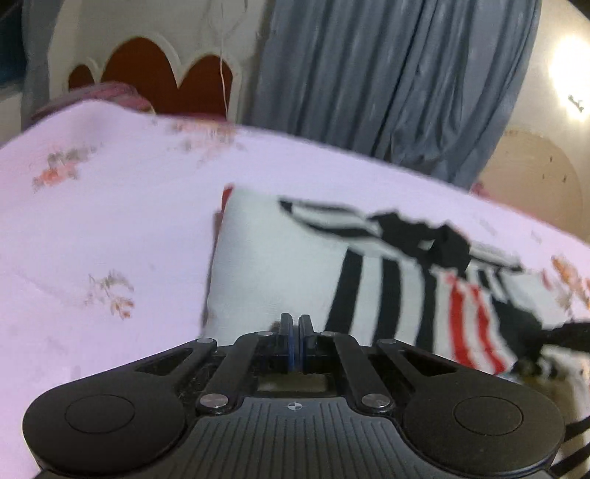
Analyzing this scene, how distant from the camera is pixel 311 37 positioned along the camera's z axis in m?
1.08

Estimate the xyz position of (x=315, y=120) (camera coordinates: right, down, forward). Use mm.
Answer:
(101, -734, 1364)

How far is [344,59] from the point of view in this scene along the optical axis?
114.6cm

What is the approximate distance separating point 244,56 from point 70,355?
63.18 inches

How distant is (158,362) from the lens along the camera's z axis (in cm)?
7.7

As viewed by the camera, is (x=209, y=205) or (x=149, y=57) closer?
(x=209, y=205)

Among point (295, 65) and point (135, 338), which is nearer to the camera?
point (135, 338)

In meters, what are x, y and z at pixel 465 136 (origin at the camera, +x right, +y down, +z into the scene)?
(0.943, -0.667, 1.217)

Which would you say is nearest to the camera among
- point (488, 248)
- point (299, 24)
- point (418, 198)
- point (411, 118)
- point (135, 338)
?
point (135, 338)

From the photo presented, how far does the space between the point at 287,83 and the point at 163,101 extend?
0.75m

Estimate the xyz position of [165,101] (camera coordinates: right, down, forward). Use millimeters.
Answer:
(-781, -917, 1318)

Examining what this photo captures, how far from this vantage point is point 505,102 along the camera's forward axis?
1035 mm

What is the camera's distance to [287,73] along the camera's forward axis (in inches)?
48.04

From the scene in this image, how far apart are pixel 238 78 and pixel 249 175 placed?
1.32m

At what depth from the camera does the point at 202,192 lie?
0.919 feet

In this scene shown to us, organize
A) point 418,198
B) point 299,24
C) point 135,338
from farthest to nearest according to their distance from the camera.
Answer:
point 299,24 > point 418,198 > point 135,338

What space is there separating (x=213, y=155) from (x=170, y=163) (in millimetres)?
68

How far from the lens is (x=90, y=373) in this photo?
115mm

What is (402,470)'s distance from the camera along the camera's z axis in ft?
0.13

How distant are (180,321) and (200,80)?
1593mm

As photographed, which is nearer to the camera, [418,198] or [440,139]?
[418,198]

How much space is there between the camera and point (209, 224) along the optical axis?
0.24m

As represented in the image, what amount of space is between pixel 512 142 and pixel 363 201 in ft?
5.73
